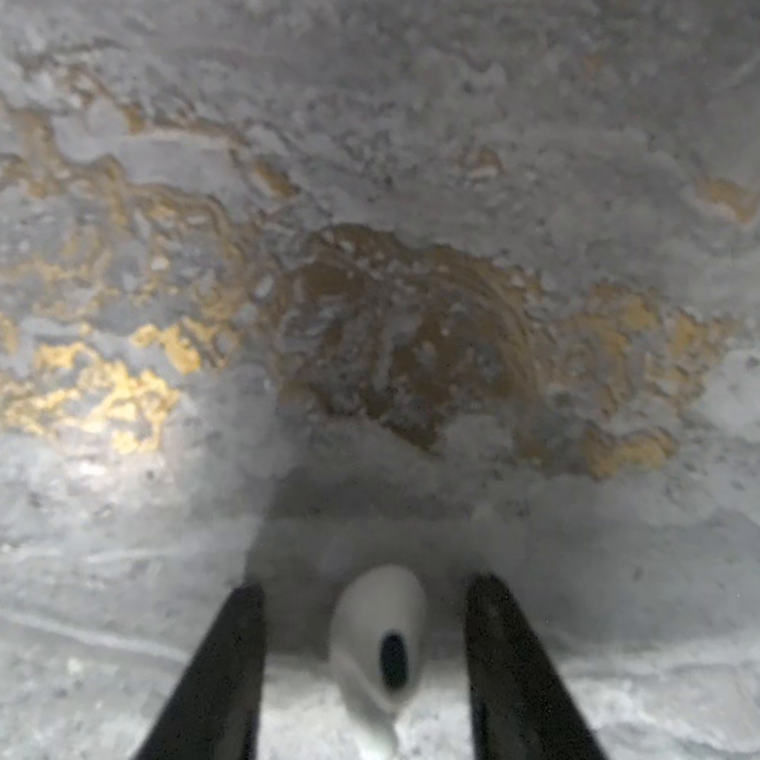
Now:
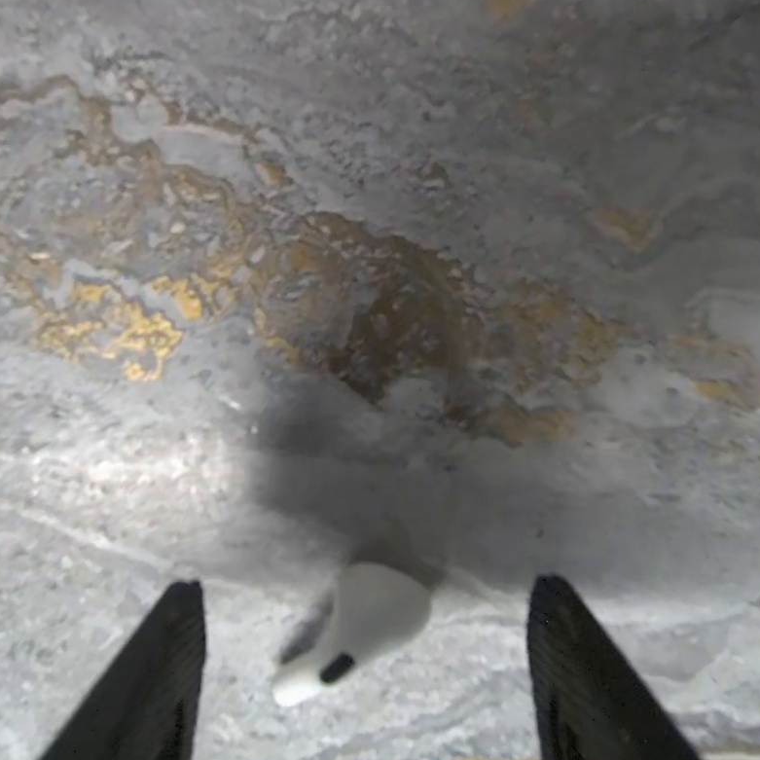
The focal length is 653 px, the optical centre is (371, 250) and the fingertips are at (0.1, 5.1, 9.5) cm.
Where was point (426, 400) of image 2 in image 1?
[491, 438]
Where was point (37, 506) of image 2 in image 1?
[29, 609]
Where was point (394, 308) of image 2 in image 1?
[443, 334]
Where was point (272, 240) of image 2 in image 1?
[281, 267]
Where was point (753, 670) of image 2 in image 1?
out of view
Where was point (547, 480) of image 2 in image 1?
[642, 514]
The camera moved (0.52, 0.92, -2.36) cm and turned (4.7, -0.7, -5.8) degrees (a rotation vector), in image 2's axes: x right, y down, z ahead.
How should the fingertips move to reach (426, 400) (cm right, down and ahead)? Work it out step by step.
Same point in image 1: (491, 438)
Lens distortion: small
With the camera's turn undone = (491, 438) rotated by (-4.7, 0.7, 5.8) degrees = (480, 510)
Parallax in y = 510 - 400 = 110 px
Pixels from centre = 510 - 250 = 260 px
Depth = (focal length × move down - pixels from centre × move ahead) / parallax = (653 × 0.92 - 260 × (-2.36)) / 110 = (600.76 - (-613.6)) / 110 = 1214.36 / 110 = 11.0 cm
Right of the camera ≈ 0.9 cm
Down from the camera ≈ 2.4 cm
Offset = (right, down, depth) - fingertips = (0.9, 2.4, 11.0) - (0.1, 5.1, 9.5) = (0.8, -2.7, 1.5) cm
Is that point where the fingertips would close? no
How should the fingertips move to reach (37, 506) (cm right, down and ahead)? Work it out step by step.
Same point in image 1: (29, 609)
Lens distortion: small
With the camera's turn undone = (29, 609) rotated by (-4.7, 0.7, 5.8) degrees = (-16, 641)
Parallax in y = 641 - 506 = 135 px
Pixels from centre = 641 - 250 = 391 px
Depth = (focal length × move down - pixels from centre × move ahead) / parallax = (653 × 0.92 - 391 × (-2.36)) / 135 = (600.76 - (-922.76)) / 135 = 1523.52 / 135 = 11.3 cm
Right of the camera ≈ -5.8 cm
Down from the camera ≈ 4.1 cm
Offset = (right, down, depth) - fingertips = (-5.8, 4.1, 11.3) - (0.1, 5.1, 9.5) = (-5.9, -1.0, 1.8) cm
Is that point where the fingertips would close? no
